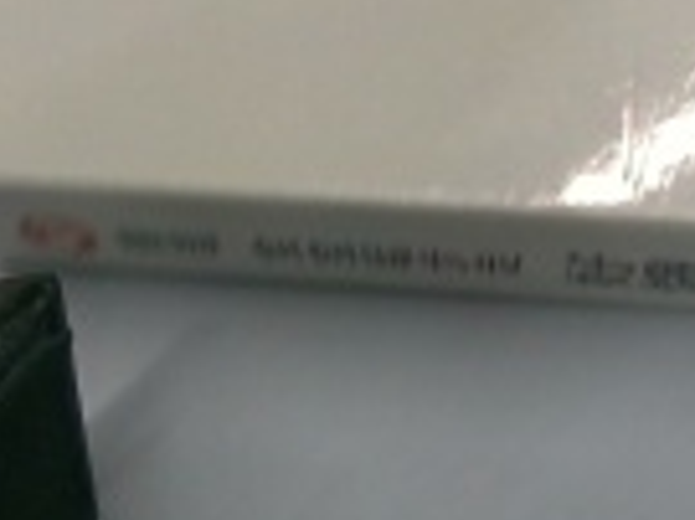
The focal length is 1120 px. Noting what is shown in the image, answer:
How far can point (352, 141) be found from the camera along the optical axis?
9.6 centimetres

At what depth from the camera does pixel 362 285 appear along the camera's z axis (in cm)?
11.8

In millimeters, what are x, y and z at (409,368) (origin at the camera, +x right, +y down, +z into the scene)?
(6, 11, 110)

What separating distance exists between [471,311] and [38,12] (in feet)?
0.159

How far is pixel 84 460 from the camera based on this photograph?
0.093 m

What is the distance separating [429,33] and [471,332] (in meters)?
0.030

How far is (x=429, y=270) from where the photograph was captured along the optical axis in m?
0.114

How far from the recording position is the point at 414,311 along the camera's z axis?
118 mm

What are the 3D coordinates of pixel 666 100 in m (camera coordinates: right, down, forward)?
(0.030, -0.015, 0.104)

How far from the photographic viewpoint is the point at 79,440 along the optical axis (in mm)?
92

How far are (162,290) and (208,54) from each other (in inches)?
1.15

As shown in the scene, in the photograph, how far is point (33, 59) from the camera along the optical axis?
0.103m

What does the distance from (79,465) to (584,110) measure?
0.052m

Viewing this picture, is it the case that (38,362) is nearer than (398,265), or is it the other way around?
(38,362)

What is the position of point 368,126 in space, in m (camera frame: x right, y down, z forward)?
(0.002, -0.011, 0.096)

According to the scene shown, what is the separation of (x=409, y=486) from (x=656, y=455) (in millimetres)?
23

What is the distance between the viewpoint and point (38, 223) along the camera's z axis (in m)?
0.103

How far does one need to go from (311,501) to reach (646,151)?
4.5cm

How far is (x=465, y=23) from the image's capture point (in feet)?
0.322
